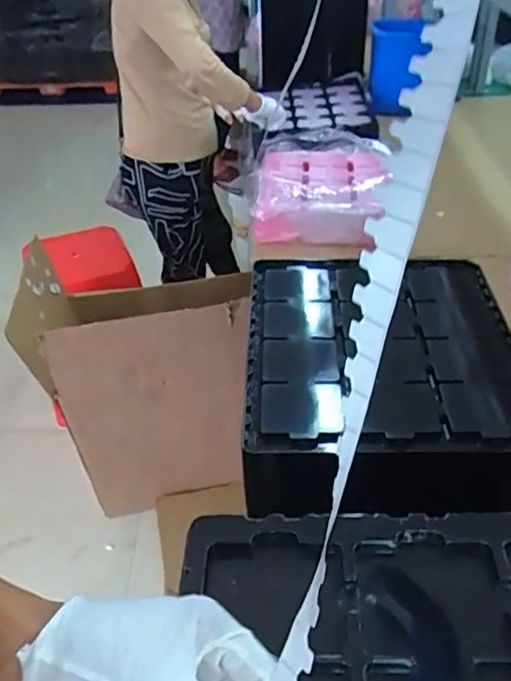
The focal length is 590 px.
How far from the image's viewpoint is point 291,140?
57.12 inches

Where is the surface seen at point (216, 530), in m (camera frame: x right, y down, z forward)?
(-0.028, 0.140, 0.428)

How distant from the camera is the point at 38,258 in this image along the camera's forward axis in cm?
142.7

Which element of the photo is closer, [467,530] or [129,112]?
[467,530]

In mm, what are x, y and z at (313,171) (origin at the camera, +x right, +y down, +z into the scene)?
(134, -386, 1351)

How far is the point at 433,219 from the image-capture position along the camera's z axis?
1330 millimetres

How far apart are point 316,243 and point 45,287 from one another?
0.675 meters

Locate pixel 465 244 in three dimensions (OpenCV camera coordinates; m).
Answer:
(0.475, -0.216, 1.314)

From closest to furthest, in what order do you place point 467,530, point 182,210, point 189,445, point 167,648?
point 167,648
point 467,530
point 189,445
point 182,210

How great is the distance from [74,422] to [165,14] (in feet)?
3.068

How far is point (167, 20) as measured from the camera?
4.309 ft

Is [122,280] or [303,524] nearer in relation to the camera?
[303,524]

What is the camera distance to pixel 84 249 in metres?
1.778

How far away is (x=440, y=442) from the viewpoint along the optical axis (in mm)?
628

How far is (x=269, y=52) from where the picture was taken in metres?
1.775

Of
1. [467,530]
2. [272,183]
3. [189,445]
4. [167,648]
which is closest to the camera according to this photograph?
[167,648]

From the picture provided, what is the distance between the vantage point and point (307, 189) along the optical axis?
1266 mm

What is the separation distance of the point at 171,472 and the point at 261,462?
95.3 centimetres

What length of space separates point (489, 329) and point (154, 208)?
110.0 centimetres

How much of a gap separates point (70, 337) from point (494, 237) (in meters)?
0.909

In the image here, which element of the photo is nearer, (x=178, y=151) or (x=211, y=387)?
(x=211, y=387)

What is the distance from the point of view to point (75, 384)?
1317 mm

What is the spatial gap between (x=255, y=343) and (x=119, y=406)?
731 millimetres
